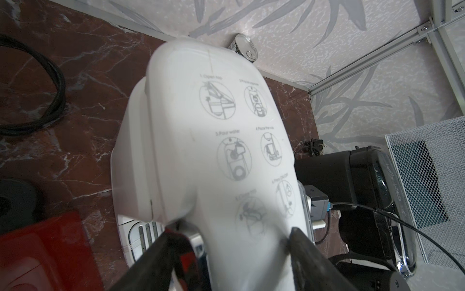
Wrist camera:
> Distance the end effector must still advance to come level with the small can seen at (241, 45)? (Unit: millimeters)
roughly 413 mm
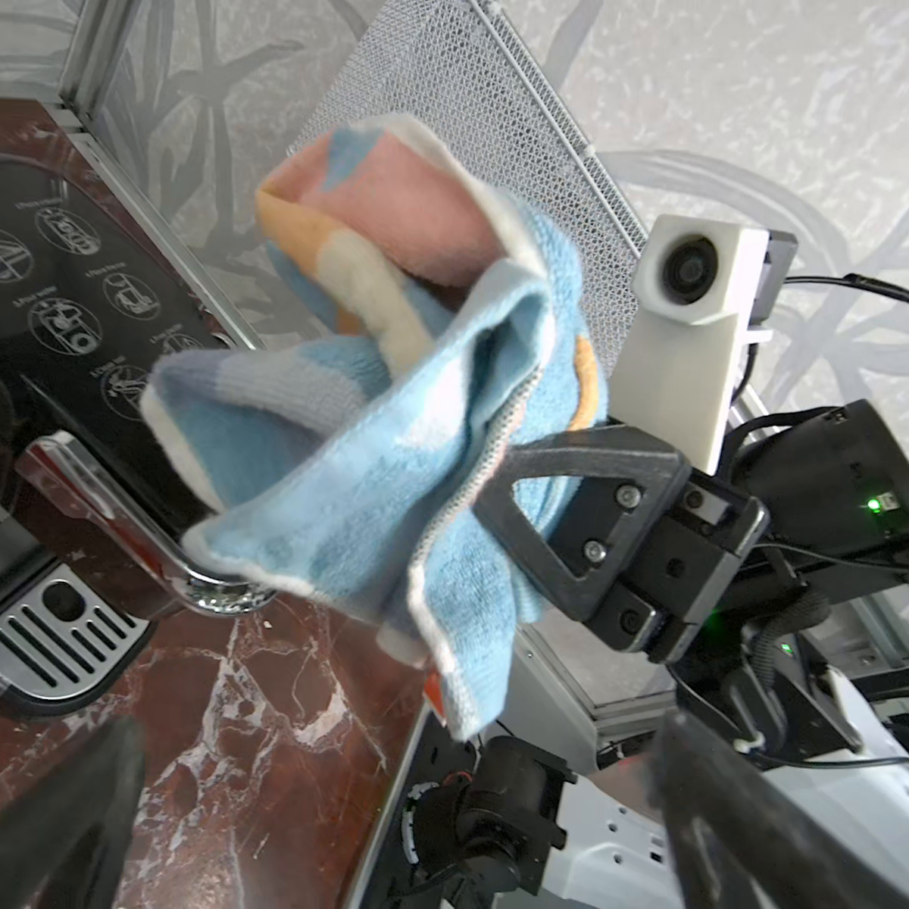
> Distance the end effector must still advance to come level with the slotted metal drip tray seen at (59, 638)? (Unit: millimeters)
roughly 179 mm
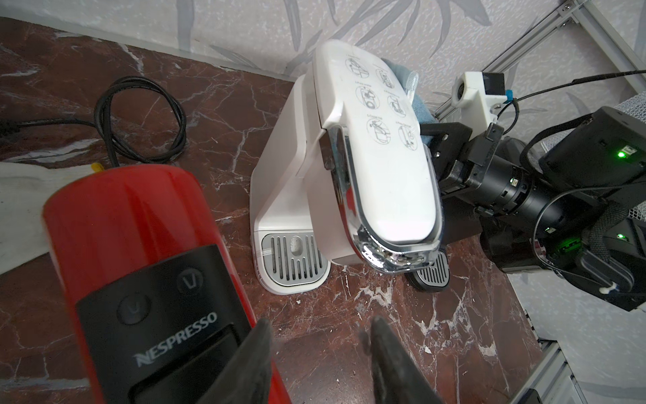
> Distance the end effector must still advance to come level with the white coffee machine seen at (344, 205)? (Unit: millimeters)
roughly 79 mm
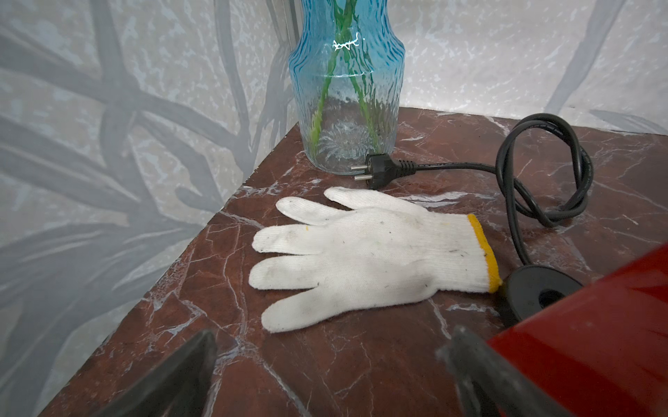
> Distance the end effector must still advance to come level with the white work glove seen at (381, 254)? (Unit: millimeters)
roughly 104 mm
